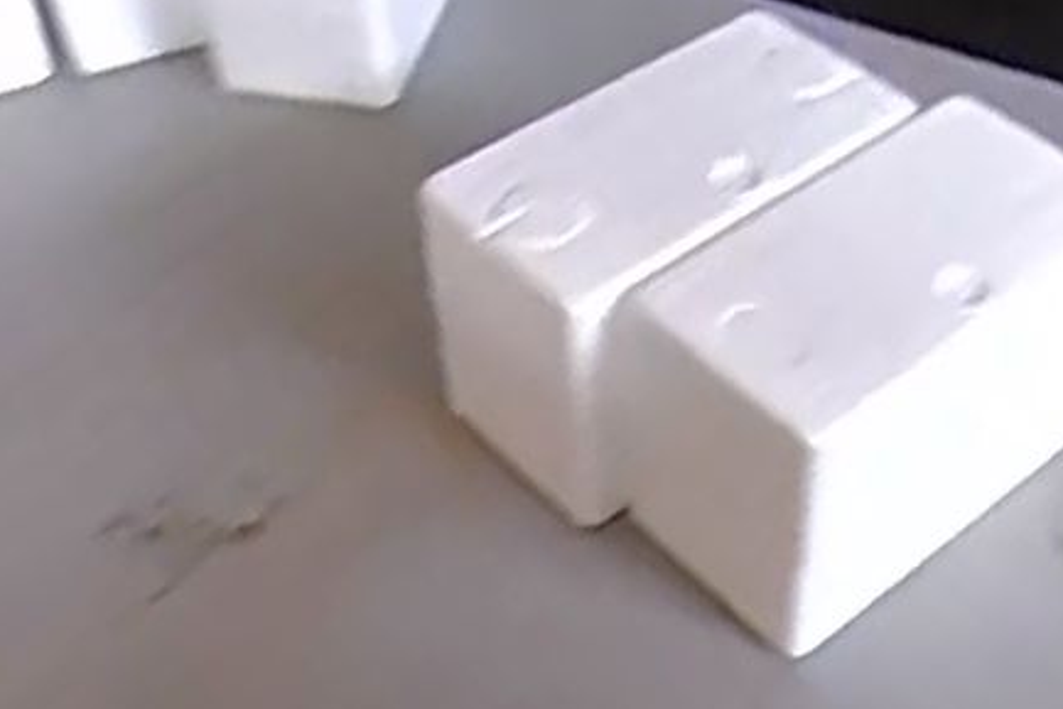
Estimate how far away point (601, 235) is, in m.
0.763
